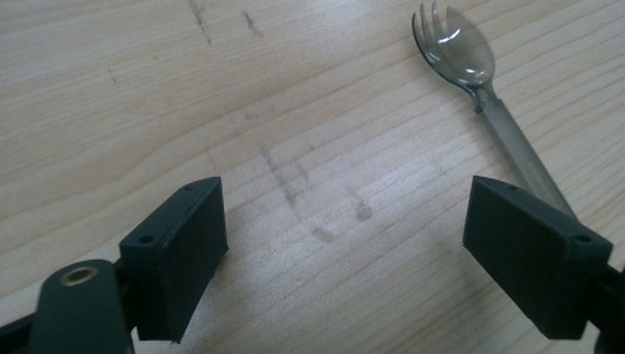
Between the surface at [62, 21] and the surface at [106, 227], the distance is 106 mm.
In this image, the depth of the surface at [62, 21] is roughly 145 mm.
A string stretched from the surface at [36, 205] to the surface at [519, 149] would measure 175 mm.
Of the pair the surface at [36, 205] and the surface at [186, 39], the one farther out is the surface at [186, 39].
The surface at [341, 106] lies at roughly 130 mm from the camera.
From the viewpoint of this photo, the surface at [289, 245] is 107 mm away.
